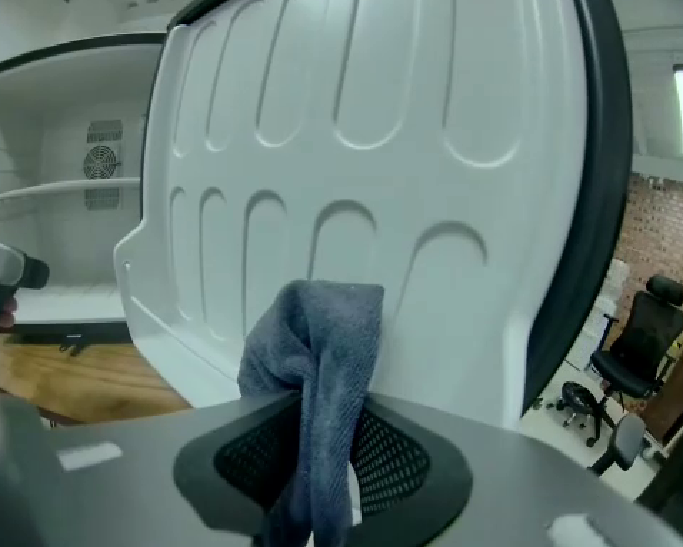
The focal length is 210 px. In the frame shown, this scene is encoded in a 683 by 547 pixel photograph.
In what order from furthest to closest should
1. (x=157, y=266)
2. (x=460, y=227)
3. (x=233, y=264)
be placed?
1. (x=157, y=266)
2. (x=233, y=264)
3. (x=460, y=227)

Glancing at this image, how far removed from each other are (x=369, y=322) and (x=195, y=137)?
21.4 cm

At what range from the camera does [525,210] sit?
8.6 cm

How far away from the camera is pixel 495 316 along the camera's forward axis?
0.333 feet

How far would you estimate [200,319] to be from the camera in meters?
0.21

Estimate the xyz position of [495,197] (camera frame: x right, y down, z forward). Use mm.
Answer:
(75, -38, 91)

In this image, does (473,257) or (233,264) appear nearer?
(473,257)

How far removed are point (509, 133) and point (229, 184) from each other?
0.597ft

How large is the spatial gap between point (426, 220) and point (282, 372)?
0.10m

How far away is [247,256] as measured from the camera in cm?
15.8

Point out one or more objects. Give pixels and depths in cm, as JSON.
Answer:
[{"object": "blue cloth", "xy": [316, 340], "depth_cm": 9.0}]

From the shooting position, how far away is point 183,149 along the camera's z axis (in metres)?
0.16

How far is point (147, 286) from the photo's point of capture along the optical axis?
0.19 m

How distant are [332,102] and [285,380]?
15.4 centimetres

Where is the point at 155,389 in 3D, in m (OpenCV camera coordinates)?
(-0.256, 0.157, 0.213)

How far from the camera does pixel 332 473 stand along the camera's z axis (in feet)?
0.23

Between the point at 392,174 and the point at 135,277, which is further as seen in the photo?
the point at 135,277

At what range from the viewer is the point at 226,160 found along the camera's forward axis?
0.15m
